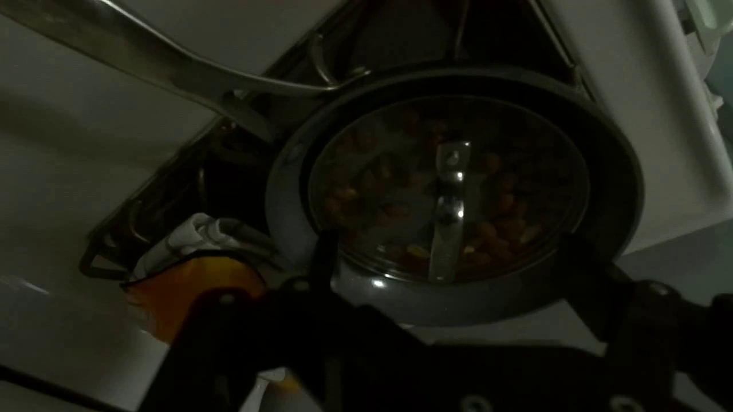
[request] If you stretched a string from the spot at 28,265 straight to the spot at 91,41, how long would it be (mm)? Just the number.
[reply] 406
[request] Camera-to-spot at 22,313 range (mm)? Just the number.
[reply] 429
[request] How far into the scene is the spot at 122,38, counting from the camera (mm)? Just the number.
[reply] 148
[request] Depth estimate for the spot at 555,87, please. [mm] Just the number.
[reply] 174
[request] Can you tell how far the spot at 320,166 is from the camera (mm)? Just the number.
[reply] 244
